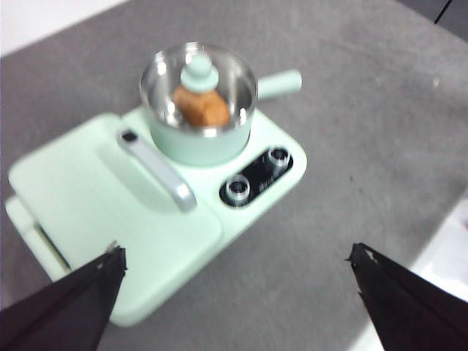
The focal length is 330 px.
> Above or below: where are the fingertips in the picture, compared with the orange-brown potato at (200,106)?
below
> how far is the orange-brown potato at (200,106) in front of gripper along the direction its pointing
approximately 33.8 cm
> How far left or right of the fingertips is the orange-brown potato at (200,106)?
5.2 cm to the left
